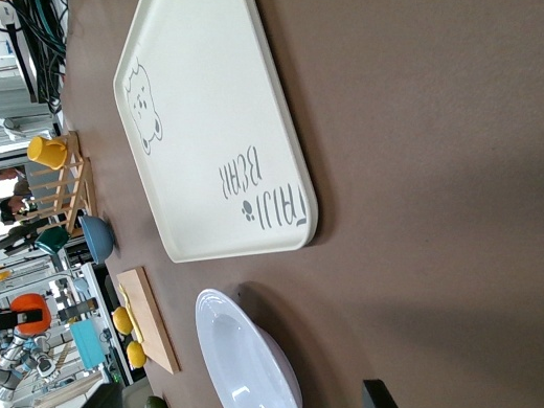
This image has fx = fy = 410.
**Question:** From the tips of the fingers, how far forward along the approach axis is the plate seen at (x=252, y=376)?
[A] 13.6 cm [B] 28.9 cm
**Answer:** B

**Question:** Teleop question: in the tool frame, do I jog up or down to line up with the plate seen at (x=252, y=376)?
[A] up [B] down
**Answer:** B

